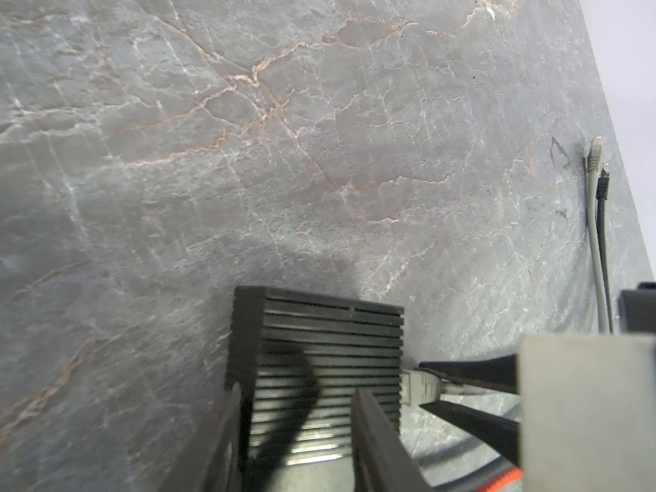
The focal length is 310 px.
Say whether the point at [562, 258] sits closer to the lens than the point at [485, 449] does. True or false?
false

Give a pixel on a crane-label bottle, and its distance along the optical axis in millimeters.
There isn't a crane-label bottle in this view.

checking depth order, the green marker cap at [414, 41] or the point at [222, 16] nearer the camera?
There isn't a green marker cap in this view.

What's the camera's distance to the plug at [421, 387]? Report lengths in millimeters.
Roughly 158mm from the viewpoint.

